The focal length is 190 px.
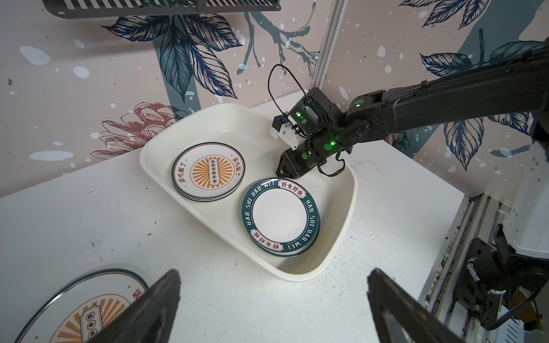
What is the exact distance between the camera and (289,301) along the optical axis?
1.194 feet

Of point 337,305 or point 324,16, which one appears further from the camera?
point 324,16

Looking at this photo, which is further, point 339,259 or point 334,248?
point 339,259

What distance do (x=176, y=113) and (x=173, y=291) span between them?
1.952 ft

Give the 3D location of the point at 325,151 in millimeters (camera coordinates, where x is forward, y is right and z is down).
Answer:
(395, 107, -31)

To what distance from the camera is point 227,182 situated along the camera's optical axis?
0.495 meters

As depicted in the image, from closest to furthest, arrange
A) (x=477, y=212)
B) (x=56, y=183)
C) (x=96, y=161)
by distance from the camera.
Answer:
(x=56, y=183), (x=96, y=161), (x=477, y=212)

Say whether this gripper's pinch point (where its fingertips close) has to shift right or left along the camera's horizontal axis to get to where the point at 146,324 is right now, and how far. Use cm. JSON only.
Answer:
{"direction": "left", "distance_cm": 4.5}

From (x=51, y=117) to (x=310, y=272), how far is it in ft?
1.965

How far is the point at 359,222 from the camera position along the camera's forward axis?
1.620ft

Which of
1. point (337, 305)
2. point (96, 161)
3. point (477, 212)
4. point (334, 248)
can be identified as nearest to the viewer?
point (334, 248)

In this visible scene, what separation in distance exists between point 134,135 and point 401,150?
928 millimetres

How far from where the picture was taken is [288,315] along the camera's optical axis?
0.351 meters

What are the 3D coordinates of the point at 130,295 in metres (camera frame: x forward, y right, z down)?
(0.336, -0.249, 0.210)

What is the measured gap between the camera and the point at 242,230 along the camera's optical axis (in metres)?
0.439

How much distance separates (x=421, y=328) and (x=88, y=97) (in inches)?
24.44

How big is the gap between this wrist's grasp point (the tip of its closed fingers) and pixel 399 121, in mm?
308

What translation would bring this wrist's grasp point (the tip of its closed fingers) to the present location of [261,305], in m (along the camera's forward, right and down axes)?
(0.261, -0.020, 0.186)

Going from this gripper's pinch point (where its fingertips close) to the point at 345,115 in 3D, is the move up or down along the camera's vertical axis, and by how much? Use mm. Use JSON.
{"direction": "up", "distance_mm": 140}

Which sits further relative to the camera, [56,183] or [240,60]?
[240,60]

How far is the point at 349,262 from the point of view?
1.398 feet

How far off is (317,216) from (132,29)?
22.23 inches

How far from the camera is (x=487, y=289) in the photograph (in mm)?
418

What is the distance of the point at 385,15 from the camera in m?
0.630

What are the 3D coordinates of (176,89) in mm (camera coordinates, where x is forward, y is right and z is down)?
(548, -275, -208)

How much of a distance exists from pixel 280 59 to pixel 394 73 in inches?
16.05

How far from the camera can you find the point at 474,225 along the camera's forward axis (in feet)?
1.770
